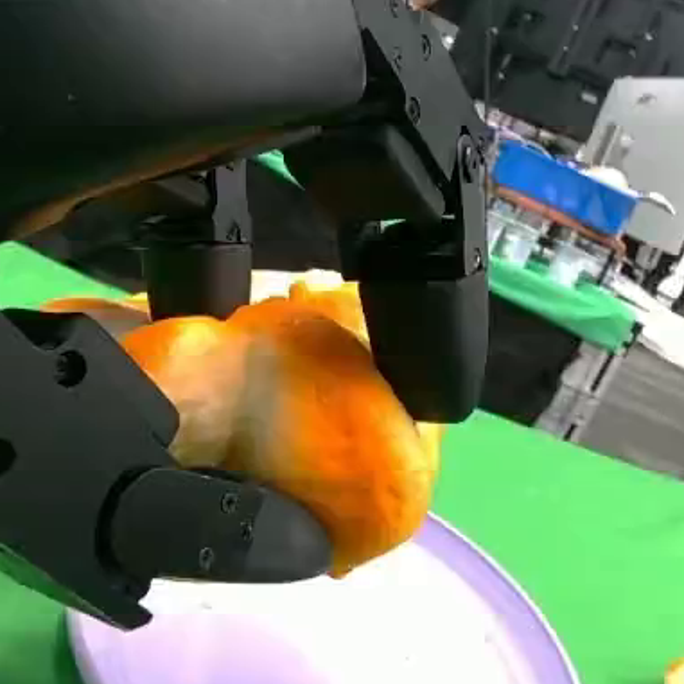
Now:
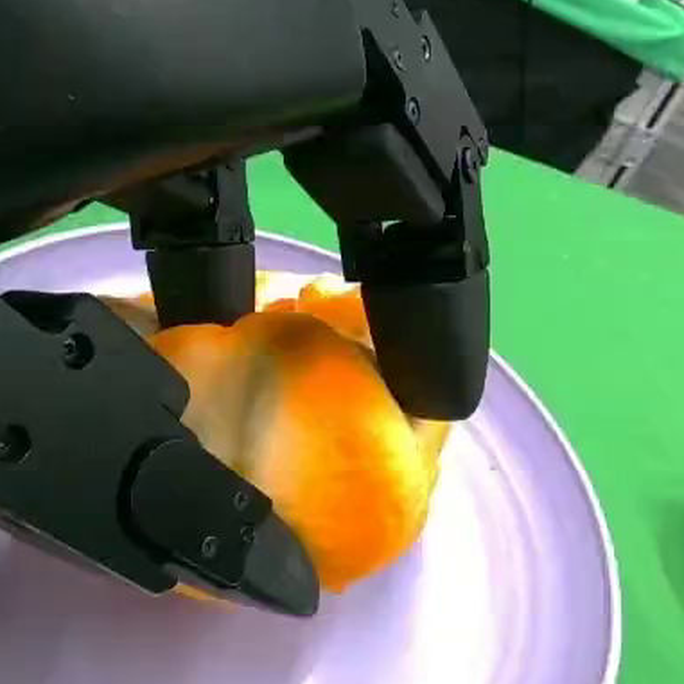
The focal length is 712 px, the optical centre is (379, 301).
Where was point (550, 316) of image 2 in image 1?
[520, 536]
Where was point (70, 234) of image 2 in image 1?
hidden
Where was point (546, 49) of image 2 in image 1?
[500, 324]
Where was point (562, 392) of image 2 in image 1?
[535, 593]
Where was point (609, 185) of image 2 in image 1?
[563, 438]
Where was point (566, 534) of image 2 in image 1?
[546, 683]
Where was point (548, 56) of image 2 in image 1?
[502, 330]
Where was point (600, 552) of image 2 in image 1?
out of view
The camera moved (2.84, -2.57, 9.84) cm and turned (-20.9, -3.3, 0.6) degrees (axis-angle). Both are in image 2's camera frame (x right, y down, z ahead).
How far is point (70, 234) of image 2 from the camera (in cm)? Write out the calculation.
Match in image 1: hidden, so can't triangulate
Estimated depth ≈ 21.3 cm
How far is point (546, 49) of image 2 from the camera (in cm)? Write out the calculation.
Match in image 1: (500, 324)
Lens distortion: small
Corrected for the turn = (500, 324) rotated by (20.9, 3.3, -0.6) degrees = (550, 52)
Disparity in x = 550 - 546 = 4 px, too small to triangulate
Estimated depth ≈ 88.2 cm
